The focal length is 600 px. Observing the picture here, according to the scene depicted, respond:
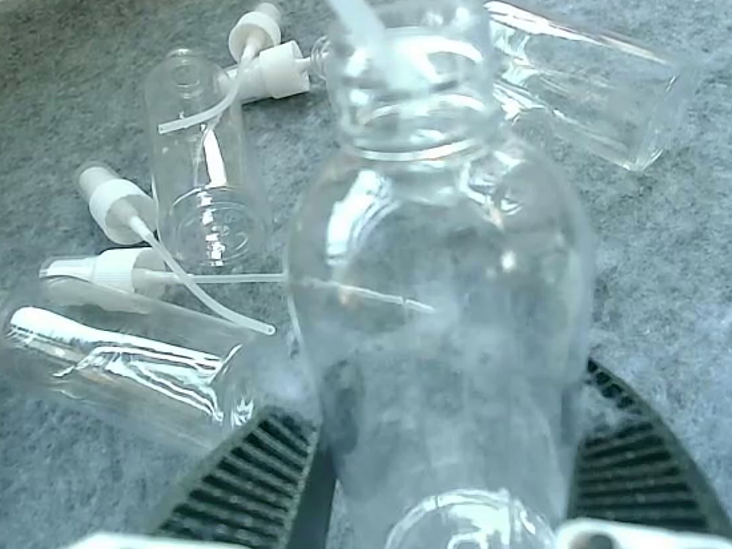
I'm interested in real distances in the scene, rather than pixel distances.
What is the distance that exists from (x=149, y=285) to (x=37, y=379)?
0.176ft

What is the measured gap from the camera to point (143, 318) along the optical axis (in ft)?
0.753

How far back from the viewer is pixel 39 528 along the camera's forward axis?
0.193 m

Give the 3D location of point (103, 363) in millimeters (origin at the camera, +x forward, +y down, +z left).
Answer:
(221, 32, 95)

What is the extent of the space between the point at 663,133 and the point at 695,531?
195mm

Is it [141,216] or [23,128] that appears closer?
[141,216]

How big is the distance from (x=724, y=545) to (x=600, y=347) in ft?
0.403

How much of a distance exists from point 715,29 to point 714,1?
2.0 centimetres

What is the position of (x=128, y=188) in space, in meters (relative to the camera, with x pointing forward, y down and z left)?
(0.249, -0.035, 0.097)

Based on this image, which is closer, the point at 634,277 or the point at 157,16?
the point at 634,277

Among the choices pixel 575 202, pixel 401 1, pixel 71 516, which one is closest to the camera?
pixel 71 516

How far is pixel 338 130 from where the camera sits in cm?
26.9

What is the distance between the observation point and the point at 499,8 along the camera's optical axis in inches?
11.73

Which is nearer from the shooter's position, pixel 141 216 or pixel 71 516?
pixel 71 516

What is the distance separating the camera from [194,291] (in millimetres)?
230

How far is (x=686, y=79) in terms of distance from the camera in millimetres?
248

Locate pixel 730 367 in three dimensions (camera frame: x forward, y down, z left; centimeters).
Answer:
(18.0, 2.8, -11.1)

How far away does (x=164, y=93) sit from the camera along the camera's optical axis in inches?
12.22

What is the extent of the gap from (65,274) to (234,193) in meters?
0.073

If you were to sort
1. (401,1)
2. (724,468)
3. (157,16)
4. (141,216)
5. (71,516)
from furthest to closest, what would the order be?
1. (157,16)
2. (401,1)
3. (141,216)
4. (71,516)
5. (724,468)

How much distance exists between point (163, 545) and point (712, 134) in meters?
0.238

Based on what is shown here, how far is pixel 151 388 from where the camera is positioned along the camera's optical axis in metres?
0.212

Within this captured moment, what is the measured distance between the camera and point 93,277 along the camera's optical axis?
22.3cm
